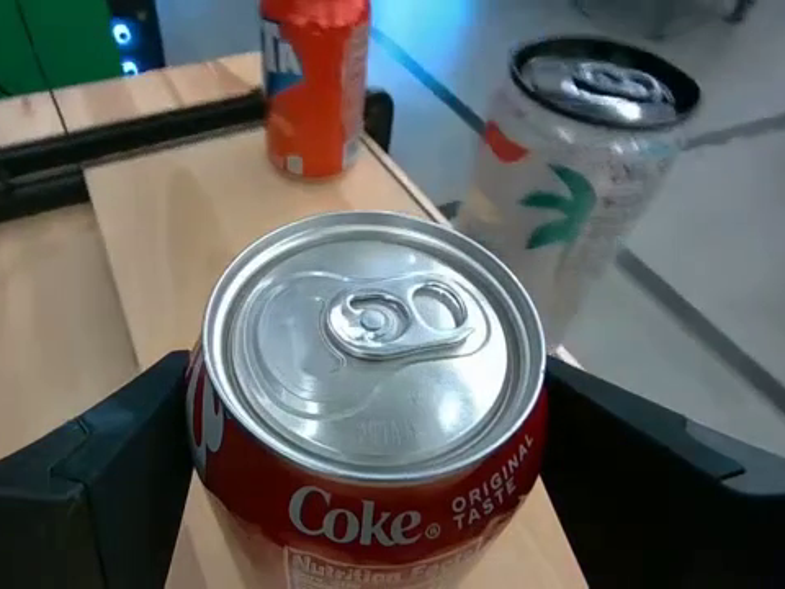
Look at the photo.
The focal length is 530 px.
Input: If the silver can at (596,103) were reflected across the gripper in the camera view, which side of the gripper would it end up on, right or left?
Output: left
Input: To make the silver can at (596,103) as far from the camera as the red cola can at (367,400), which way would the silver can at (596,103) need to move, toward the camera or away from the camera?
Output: toward the camera
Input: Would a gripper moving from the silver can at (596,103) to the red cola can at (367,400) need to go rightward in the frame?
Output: no
